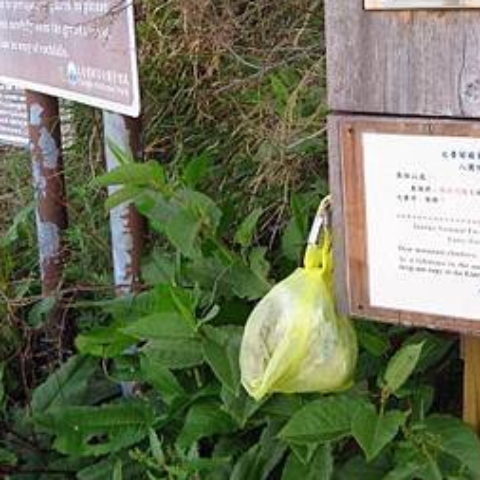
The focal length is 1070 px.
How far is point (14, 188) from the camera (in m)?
2.674
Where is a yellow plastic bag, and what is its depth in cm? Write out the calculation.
Pixel: (300, 329)
Edge pixels: (285, 391), (327, 198)
Size in pixels = sqrt((327 - 285)^2 + (391 - 198)^2) = 198 px
Physical size ≈ 23.5 cm
Depth = focal length * physical size / size in pixels = 1070 * 23.5 / 198 = 127.0 cm
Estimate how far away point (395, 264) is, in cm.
125.8
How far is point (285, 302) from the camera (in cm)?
128.3
